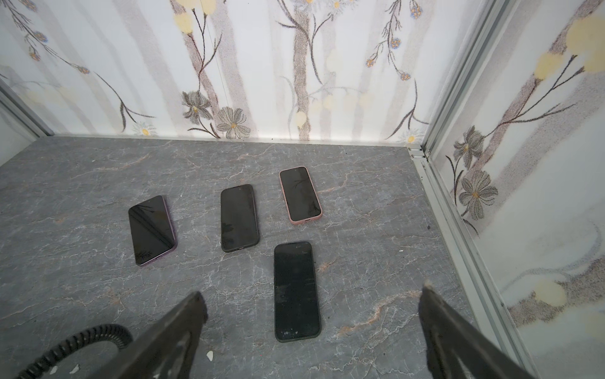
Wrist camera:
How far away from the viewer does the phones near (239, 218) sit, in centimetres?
46.1 centimetres

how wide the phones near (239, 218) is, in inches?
3.0 inches

